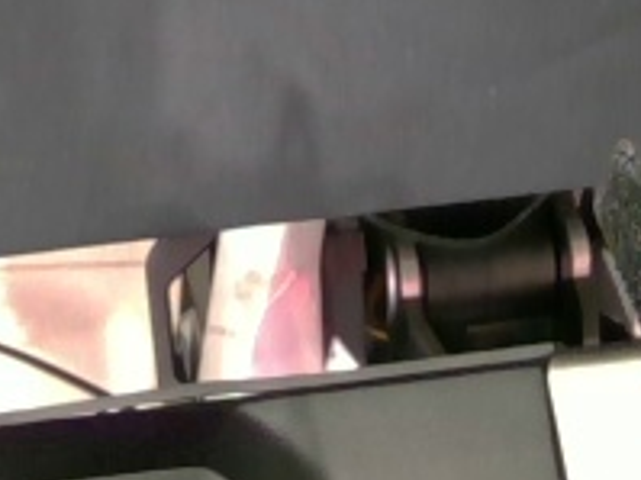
Query: Tell me: the spot at x=223, y=201 or the spot at x=40, y=455, which is nearer the camera?
Result: The spot at x=223, y=201.
Query: Give me the range from the camera to the spot at x=359, y=433.
Result: Approximately 382 mm.
Query: Compute the depth of the spot at x=275, y=95 in camera coordinates.
Result: Roughly 307 mm from the viewpoint.
Query: Estimate the true distance between the spot at x=11, y=91 and the spot at x=623, y=233.
Result: Somewhere around 203 mm.
Query: Roughly how far is the spot at x=359, y=433 from the spot at x=275, y=95 in the actual scene?
Result: ~136 mm
Query: hey which is further back, the spot at x=198, y=69 or the spot at x=623, y=233
Result: The spot at x=198, y=69, I'd say.
Query: i need the depth for the spot at x=11, y=91
Result: The spot at x=11, y=91 sits about 287 mm away.
